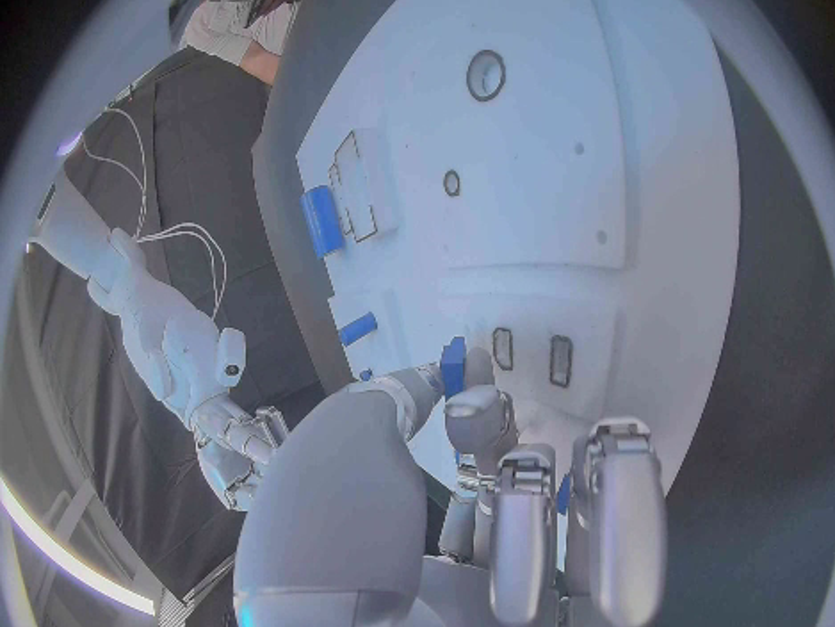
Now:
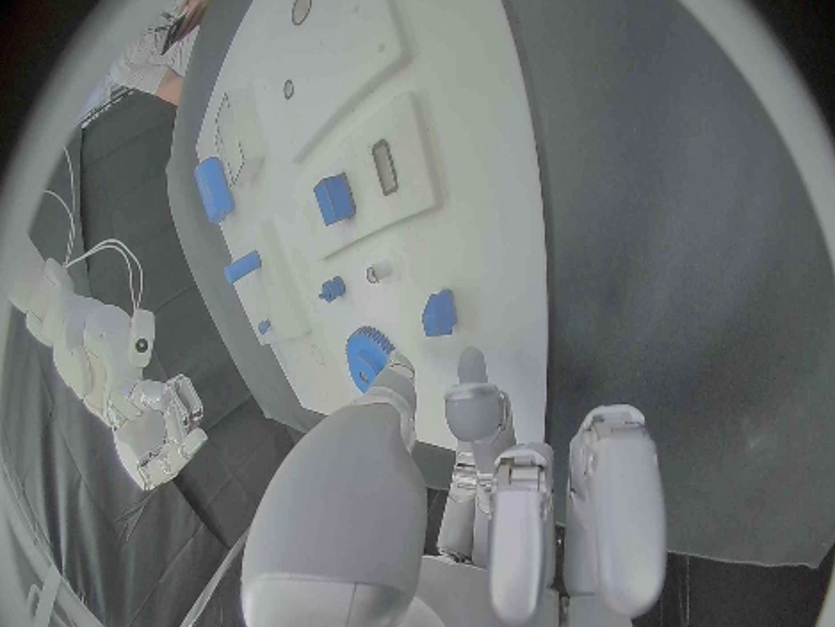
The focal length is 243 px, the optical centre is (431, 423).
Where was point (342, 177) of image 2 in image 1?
[506, 333]
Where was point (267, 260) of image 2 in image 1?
[385, 328]
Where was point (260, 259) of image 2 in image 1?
[376, 322]
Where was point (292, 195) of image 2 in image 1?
[431, 291]
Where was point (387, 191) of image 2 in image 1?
[554, 382]
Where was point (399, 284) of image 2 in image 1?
[531, 437]
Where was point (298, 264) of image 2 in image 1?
[419, 348]
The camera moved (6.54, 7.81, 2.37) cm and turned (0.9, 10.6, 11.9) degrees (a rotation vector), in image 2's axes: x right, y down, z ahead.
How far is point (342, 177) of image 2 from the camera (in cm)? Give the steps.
In image 1: (506, 333)
Lens distortion: too large to triangulate
Depth ≈ 11.5 cm
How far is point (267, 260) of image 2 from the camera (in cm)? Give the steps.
In image 1: (385, 328)
Lens distortion: too large to triangulate
Depth ≈ 19.7 cm
